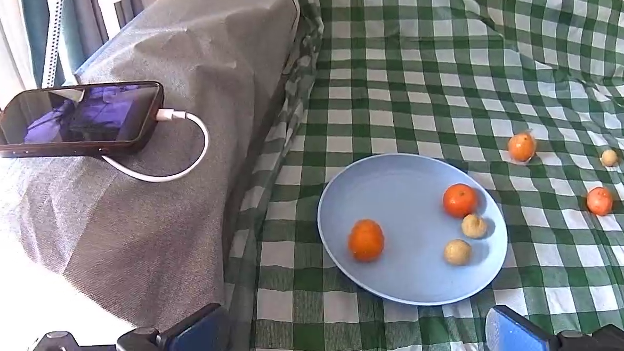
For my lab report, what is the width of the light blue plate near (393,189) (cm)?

Looks like 19.3 cm.

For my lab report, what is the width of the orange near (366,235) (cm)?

Looks like 3.3 cm.

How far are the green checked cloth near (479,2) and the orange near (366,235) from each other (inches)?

Just about 19.8 in.

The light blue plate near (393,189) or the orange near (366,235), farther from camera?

The light blue plate, I'd say.

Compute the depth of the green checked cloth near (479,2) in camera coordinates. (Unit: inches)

About 23.9 in.

